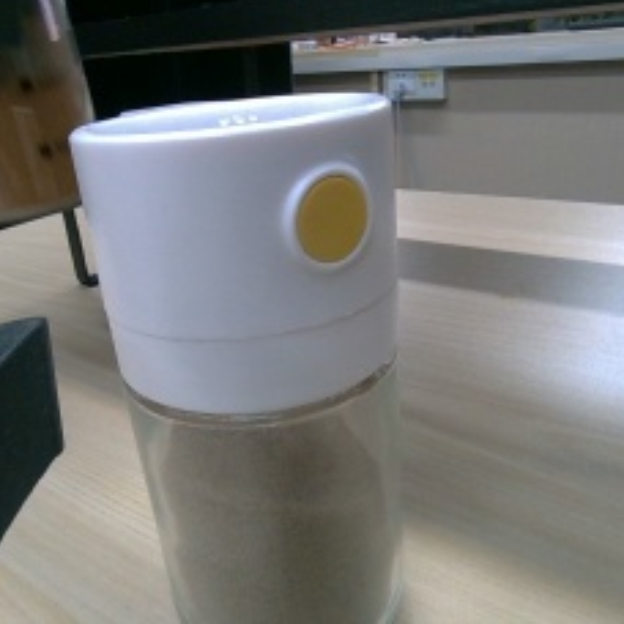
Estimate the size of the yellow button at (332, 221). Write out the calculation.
Actual size: about 1.3 cm
Endpoints: (332, 176), (332, 261)
Size in pixels = 261 - 176 = 85 px
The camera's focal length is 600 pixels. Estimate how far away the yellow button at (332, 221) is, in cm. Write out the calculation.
Depth = focal length * actual size / size in pixels = 600 * 1.3 / 85 = 9.2 cm
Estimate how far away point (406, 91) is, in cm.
167.9
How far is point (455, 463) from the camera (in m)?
0.23
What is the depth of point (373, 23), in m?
0.26
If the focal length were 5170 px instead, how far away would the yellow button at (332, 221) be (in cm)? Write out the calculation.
Depth = focal length * actual size / size in pixels = 5170 * 1.3 / 85 = 79.1 cm
